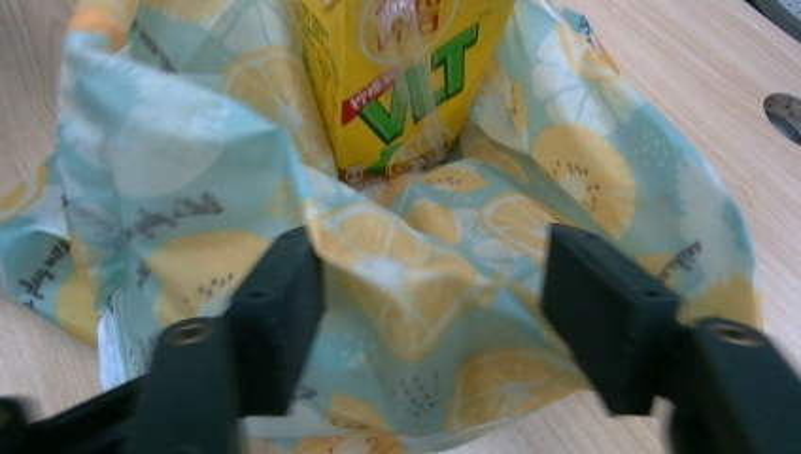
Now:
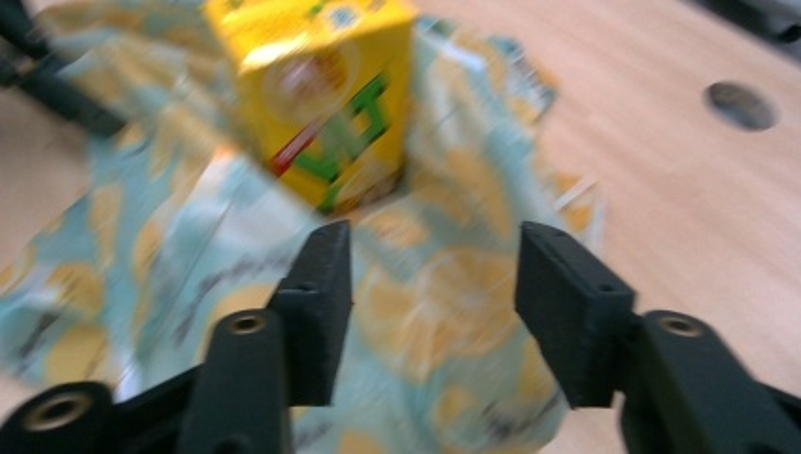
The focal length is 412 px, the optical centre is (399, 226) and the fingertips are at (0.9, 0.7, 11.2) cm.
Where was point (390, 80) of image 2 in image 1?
[477, 36]
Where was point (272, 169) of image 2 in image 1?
[340, 114]
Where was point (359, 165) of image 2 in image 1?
[420, 128]
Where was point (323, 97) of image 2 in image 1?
[415, 39]
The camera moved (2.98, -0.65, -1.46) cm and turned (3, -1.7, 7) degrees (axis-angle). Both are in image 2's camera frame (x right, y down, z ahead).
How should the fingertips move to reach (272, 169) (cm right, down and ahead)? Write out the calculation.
Same point in image 1: (340, 114)
Lens distortion: small
With the camera's turn undone = (340, 114) rotated by (-3, 1.7, -7) degrees = (341, 144)
Shift in x = 341 - 272 = 69 px
Pixels from centre = 341 - 399 = -58 px
Depth = (focal length * move right - pixels from centre * move ahead) / shift = (412 * 2.98 - (-58) * (-1.46)) / 69 = (1227.76 - 84.68) / 69 = 1143.08 / 69 = 16.6 cm
Right of the camera = (x - centre x) * depth / focal length = (272 - 399) * 16.6 / 412 = -5.1 cm
Down from the camera = (y - centre y) * depth / focal length = (169 - 226) * 16.6 / 412 = -2.3 cm
From the fingertips = (right, down, depth) - fingertips = (-5.1, -2.3, 16.6) - (0.9, 0.7, 11.2) = (-6.0, -3.0, 5.4) cm
Between the fingers? no
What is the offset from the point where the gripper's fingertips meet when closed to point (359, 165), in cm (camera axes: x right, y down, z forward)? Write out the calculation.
Same point in image 1: (420, 128)
Lens distortion: small
With the camera's turn undone = (420, 128) rotated by (-3, 1.7, -7) degrees = (421, 148)
Shift in x = 421 - 359 = 62 px
Pixels from centre = 421 - 399 = 22 px
Depth = (focal length * move right - pixels from centre * move ahead) / shift = (412 * 2.98 - 22 * (-1.46)) / 62 = (1227.76 - (-32.12)) / 62 = 1259.88 / 62 = 20.3 cm
Right of the camera = (x - centre x) * depth / focal length = (359 - 399) * 20.3 / 412 = -2.0 cm
Down from the camera = (y - centre y) * depth / focal length = (165 - 226) * 20.3 / 412 = -3.0 cm
From the fingertips = (right, down, depth) - fingertips = (-2.0, -3.0, 20.3) - (0.9, 0.7, 11.2) = (-2.9, -3.7, 9.1) cm
Between the fingers? no
